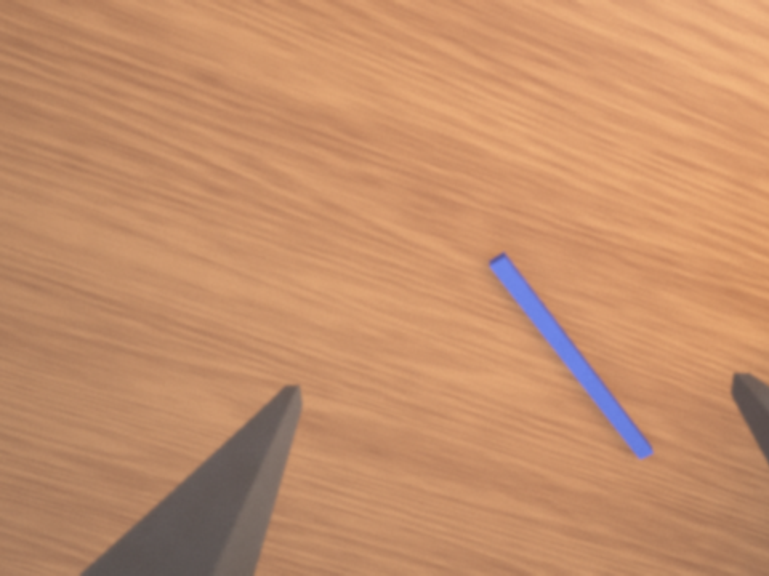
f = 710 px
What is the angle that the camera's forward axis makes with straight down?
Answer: 31 deg.
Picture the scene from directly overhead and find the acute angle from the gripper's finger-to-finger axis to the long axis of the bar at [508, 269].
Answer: 56 deg.
